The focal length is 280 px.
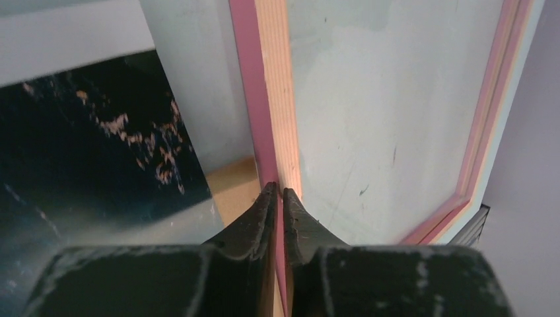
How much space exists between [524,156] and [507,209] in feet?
0.403

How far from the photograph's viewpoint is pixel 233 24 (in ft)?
0.404

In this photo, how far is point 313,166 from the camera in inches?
7.53

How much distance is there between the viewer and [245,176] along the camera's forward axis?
153 mm

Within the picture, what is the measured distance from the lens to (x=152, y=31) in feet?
0.346

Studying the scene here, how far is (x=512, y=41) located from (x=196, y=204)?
369 mm

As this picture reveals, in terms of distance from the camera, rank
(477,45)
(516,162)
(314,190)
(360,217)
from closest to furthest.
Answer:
1. (314,190)
2. (360,217)
3. (477,45)
4. (516,162)

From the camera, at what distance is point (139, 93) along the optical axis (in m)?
0.107

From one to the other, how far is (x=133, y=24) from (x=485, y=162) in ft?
1.413

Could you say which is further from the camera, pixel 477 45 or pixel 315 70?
pixel 477 45

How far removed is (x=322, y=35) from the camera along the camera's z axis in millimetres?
156

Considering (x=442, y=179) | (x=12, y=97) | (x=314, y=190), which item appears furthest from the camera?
(x=442, y=179)

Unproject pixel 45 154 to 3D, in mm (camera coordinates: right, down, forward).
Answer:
(-81, -2, 96)

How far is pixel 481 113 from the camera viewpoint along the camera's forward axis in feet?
1.124

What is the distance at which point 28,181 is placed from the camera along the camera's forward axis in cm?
9.6

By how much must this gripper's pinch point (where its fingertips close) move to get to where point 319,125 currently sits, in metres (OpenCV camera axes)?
(0.026, -0.040, 0.031)

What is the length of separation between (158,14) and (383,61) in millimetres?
151

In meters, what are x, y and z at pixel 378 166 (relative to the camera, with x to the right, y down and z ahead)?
(0.083, 0.006, 0.245)

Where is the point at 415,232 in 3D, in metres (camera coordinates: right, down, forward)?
(0.173, 0.093, 0.363)

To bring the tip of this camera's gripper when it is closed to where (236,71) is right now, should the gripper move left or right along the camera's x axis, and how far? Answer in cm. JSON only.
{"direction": "left", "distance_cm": 2.0}

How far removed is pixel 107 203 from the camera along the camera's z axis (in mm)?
115

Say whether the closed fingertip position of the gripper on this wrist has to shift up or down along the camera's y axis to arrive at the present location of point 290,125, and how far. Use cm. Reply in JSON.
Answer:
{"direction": "up", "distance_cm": 3.5}

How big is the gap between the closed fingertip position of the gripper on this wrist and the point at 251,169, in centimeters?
2.0

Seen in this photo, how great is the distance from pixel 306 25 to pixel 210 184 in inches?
3.76

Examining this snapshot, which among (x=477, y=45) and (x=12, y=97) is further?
(x=477, y=45)

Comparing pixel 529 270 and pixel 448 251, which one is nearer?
pixel 448 251

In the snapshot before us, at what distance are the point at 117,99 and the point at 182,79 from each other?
0.087 ft
